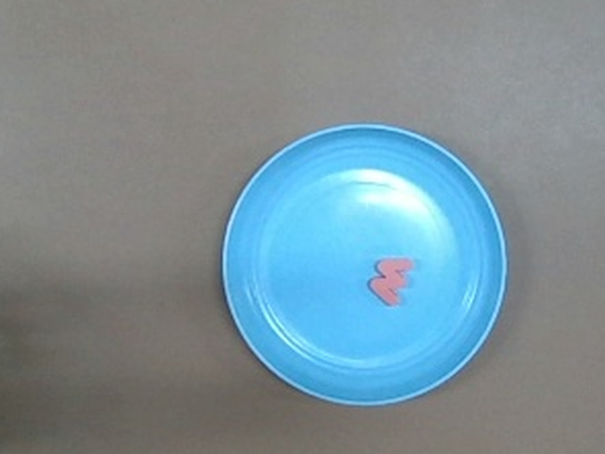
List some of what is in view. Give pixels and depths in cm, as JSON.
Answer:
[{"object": "blue plate", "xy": [311, 234], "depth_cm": 56.7}, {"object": "red letter", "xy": [395, 281], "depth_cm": 56.1}]

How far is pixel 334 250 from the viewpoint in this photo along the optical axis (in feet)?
1.858

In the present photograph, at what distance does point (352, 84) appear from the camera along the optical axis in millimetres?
566

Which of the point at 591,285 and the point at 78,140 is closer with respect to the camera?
the point at 591,285

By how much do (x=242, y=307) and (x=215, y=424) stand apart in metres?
0.097

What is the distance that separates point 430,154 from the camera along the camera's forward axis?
1.786ft

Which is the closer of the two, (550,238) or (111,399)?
(550,238)

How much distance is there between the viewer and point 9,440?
2.010 feet

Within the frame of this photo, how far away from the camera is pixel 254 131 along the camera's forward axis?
576 millimetres

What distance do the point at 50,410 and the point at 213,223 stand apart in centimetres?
19.2

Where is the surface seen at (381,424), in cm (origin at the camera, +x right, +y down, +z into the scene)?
(5.9, 14.6, 57.8)

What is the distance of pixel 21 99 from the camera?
59.5cm

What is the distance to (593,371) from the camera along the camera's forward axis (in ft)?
1.827

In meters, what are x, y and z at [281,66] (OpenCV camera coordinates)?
(-0.014, -0.114, 0.571)

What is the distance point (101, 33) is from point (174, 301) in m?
0.200

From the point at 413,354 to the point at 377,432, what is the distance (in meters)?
0.068

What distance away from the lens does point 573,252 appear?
55.4 cm

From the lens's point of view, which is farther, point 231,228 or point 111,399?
point 111,399
